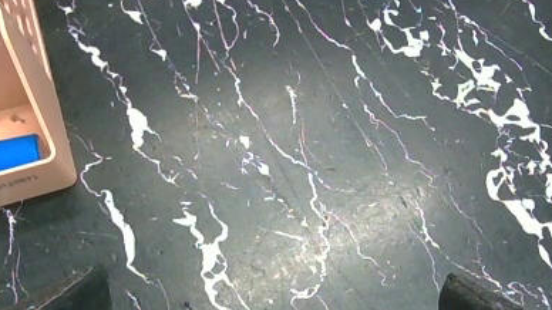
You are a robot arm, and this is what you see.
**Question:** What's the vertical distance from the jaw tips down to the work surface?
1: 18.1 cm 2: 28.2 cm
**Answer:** 1

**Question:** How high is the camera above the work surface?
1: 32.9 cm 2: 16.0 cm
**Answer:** 1

